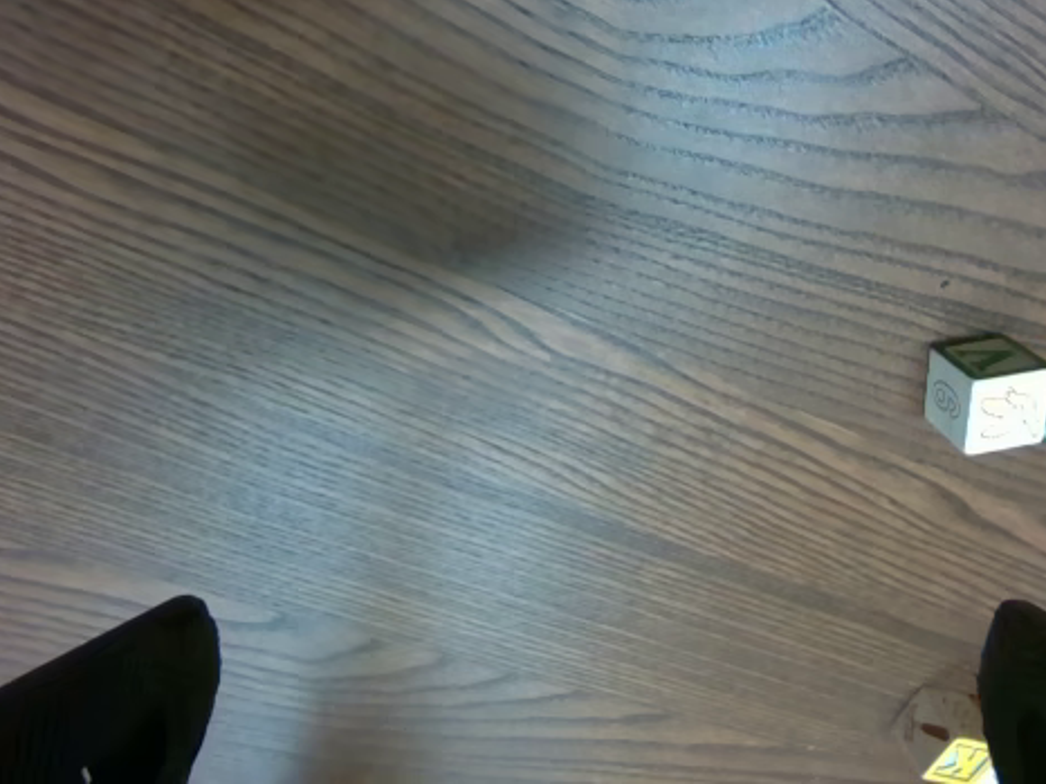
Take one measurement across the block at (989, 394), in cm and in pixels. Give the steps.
Real span ≈ 4.3 cm
Opposite edges: (989, 335), (989, 450)
Span in pixels = 450 − 335 = 115 px
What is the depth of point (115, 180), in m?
0.213
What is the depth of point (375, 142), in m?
0.217
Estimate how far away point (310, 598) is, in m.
0.290
